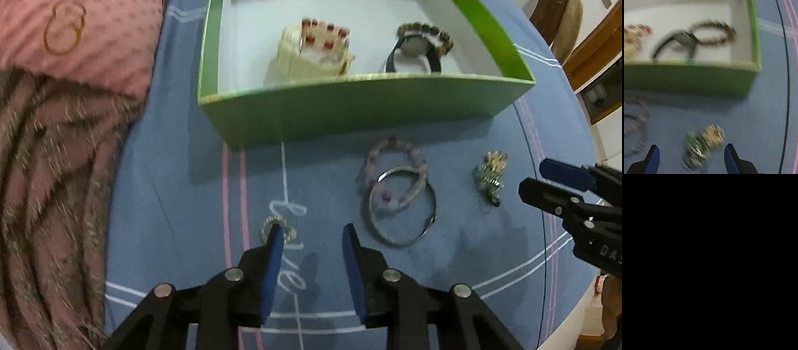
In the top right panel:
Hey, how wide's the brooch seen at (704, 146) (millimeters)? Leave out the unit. 36
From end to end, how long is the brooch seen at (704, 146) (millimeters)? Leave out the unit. 58
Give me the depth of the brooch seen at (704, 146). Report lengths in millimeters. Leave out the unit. 174
